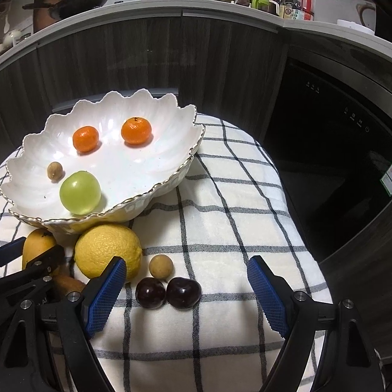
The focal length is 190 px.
Prompt: quick q: the point at (264,332) under 2.5 in from the cam?
A. No
B. Yes
Response: A

Prompt: In this image, is the lemon at pixel (108,250) over 7.3 in away from the camera?
A. Yes
B. No
Response: B

Prompt: How far is the point at (269,240) from the small tan fruit at pixel (161,266)?
A. 44 in
B. 5 in
C. 21 in
D. 10 in
Response: B

Prompt: how far away is the small tan fruit at pixel (161,266) from the camera in this shot
A. 6 in
B. 10 in
Response: A

Prompt: How far is the point at (258,207) from me, looking through this camera?
A. 9 in
B. 18 in
C. 13 in
D. 6 in
Response: A

Prompt: In this image, is the point at (152,110) over 20 in away from the camera?
A. Yes
B. No
Response: B

Prompt: depth check: the point at (159,194) vs the point at (50,80), which is farther
A. the point at (50,80)
B. the point at (159,194)
Response: A

Prompt: Who's farther from the camera here, the point at (269,240) or the point at (330,178)?
A. the point at (330,178)
B. the point at (269,240)
Response: A

